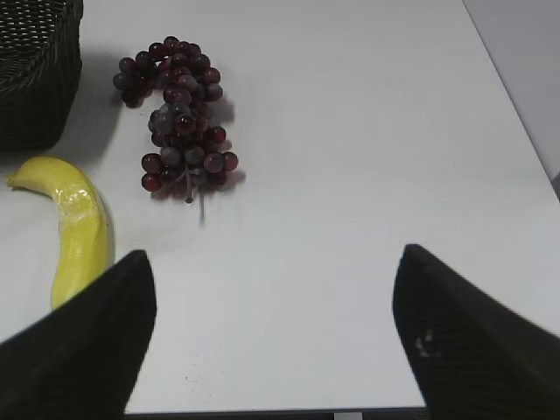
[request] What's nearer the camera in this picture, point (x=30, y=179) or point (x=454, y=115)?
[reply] point (x=30, y=179)
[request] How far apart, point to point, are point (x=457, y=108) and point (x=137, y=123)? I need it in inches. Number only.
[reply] 14
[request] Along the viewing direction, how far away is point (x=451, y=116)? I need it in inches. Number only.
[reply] 18
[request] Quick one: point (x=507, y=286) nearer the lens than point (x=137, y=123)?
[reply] yes
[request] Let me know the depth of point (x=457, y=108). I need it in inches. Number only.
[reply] 18
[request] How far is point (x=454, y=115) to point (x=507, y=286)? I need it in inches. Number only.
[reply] 8
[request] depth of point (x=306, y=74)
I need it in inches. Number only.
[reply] 20
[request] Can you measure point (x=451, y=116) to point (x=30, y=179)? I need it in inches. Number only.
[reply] 16
